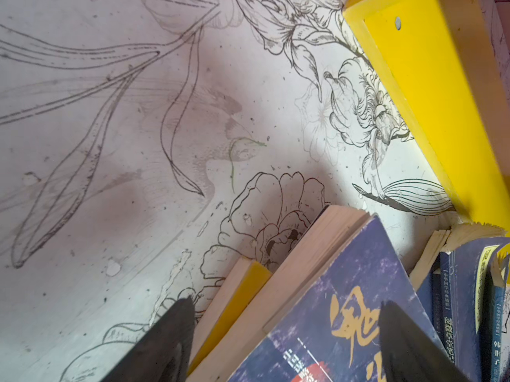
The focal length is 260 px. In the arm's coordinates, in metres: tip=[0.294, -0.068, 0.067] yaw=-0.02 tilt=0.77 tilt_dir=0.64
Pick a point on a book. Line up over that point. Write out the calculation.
Book: at (249, 274)
Where the gripper would land: (213, 265)
Error right in the image ≈ 0.013 m
Error up in the image ≈ -0.003 m
Image right, in the arm's axes = (cos(yaw), sin(yaw)) = (cos(-0.02), sin(-0.02)) = (1.000, -0.020)
Image up, in the arm's axes = (-sin(yaw), cos(yaw)) = (0.020, 1.000)
Move = error right × image right + error up × image up = 0.013 × (1.000, -0.020) + (-0.003) × (0.020, 1.000) = (0.013, -0.003) m
Target = tip + move = (0.294, -0.068) + (0.013, -0.003) = (0.307, -0.071) m
Length of the move = √(0.013² + (-0.003)²) = 0.013 m
Already lined up (within 0.02 m)? 0.013 < 0.02, so yes
